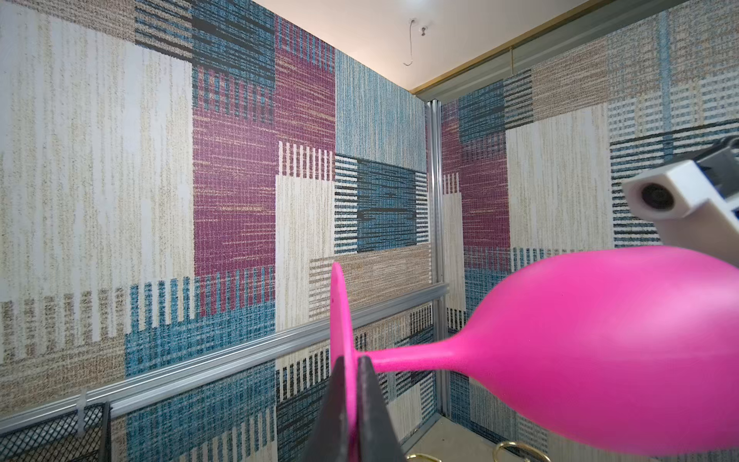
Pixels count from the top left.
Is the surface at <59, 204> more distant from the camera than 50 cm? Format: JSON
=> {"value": false}
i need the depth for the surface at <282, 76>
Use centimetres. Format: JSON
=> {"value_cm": 49.2}
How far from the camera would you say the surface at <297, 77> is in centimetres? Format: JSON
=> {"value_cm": 51.5}
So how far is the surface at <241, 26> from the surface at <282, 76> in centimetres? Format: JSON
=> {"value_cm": 9.1}
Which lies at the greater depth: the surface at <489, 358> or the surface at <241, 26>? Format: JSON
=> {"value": "surface at <241, 26>"}
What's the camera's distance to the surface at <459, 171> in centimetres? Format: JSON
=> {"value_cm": 82.7}
